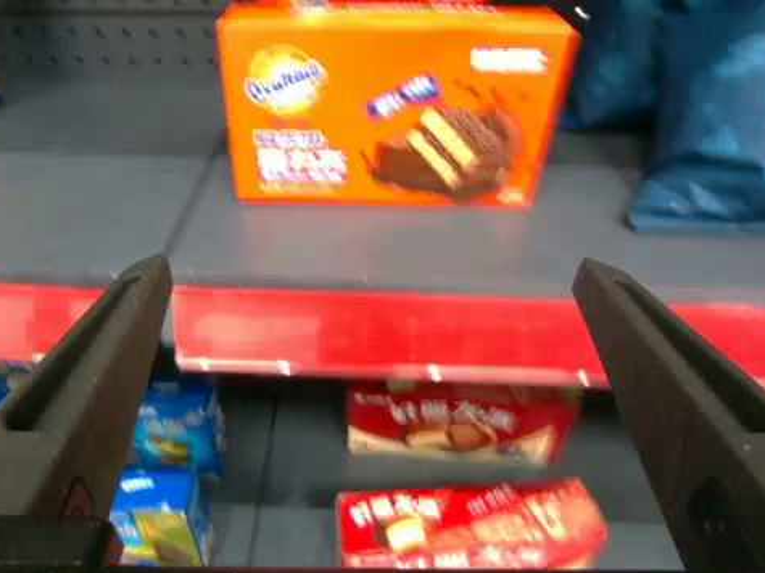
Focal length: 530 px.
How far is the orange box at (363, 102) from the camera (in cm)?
29.5
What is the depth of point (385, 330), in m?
0.271
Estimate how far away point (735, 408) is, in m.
0.083
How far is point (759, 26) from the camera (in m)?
0.286
